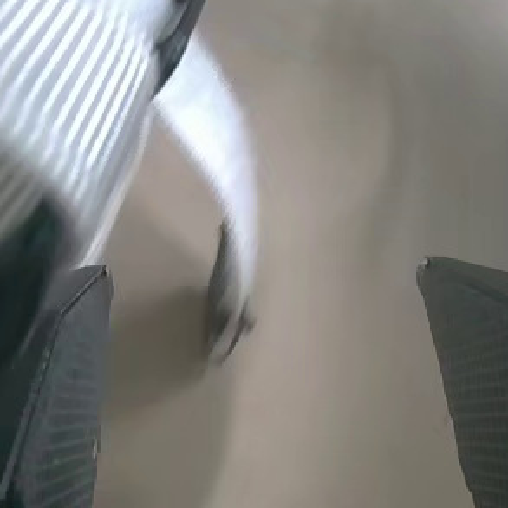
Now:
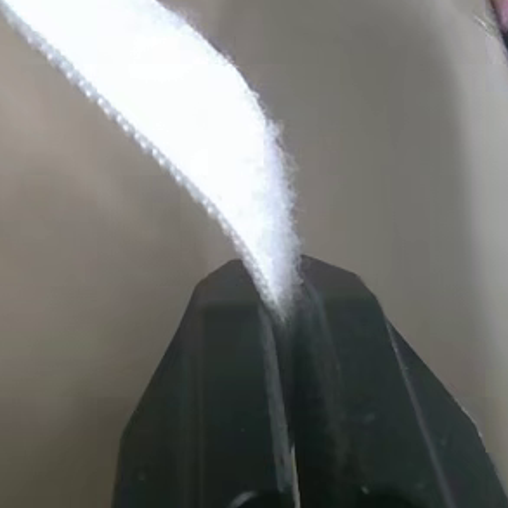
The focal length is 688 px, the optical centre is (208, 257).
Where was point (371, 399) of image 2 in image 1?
on the gripper
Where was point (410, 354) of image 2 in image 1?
on the gripper
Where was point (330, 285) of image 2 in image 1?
on the gripper
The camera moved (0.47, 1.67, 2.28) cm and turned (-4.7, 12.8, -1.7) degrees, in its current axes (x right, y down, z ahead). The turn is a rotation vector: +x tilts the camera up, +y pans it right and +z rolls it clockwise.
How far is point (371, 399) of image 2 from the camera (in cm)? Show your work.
Same point in image 1: it moves with the camera, so can't triangulate
Depth ≈ 6.4 cm
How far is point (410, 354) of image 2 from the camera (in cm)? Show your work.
Same point in image 1: it moves with the camera, so can't triangulate
Depth ≈ 7.0 cm
